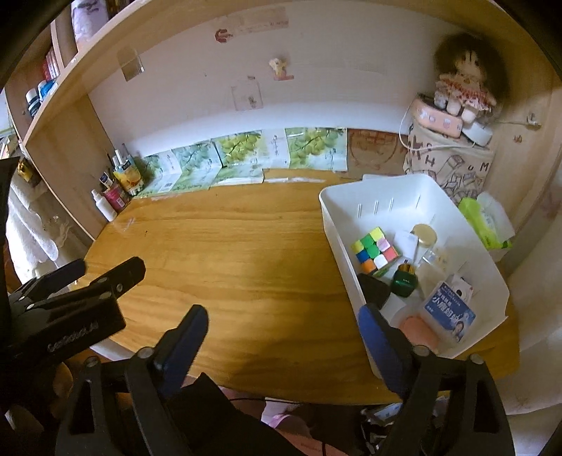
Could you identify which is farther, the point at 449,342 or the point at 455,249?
the point at 455,249

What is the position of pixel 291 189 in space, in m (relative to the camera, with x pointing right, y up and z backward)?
(0.015, 0.136, -0.496)

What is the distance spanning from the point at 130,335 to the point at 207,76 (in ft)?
1.988

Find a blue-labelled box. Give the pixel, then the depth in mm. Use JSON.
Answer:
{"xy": [449, 317], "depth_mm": 225}

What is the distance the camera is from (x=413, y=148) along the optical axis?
38.7cm

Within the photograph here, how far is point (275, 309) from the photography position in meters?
0.332

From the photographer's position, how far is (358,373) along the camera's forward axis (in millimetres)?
255

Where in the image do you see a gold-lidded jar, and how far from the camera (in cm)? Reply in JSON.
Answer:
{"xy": [424, 236], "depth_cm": 35.0}

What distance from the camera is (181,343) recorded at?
7.5 centimetres

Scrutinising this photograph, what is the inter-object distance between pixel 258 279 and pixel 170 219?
31.3 centimetres

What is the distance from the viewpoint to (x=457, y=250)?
299mm

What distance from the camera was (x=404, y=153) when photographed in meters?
0.477

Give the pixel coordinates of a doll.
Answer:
(463,87)

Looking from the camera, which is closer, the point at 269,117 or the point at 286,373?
the point at 286,373

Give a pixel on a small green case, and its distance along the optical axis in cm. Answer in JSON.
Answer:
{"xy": [403, 283], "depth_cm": 28.6}

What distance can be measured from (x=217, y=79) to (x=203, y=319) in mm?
540

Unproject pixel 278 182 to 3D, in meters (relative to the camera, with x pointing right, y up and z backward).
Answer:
(-0.016, 0.162, -0.521)

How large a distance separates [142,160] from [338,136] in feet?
2.143

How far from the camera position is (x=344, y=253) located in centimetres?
27.1

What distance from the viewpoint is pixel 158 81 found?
1.234 ft

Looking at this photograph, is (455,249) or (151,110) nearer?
(455,249)

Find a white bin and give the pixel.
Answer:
[492, 276]

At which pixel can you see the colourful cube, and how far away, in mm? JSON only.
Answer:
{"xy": [374, 250], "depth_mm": 297}
